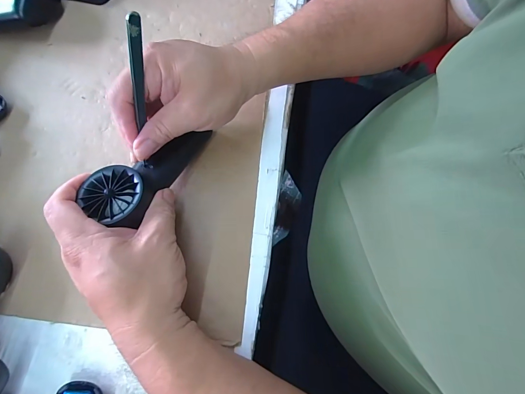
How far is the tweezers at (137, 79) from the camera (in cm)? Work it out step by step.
Edge pixels: (133, 11), (140, 131)
Real size across the line of sight ≈ 9.4 cm
Apparent size = √((140 − 133)² + (131 − 11)²) = 120 px
Focal length ≈ 300 px
Distance from the camera = focal length × real size ÷ apparent size = 300 × 9.4 ÷ 120 = 23.5 cm
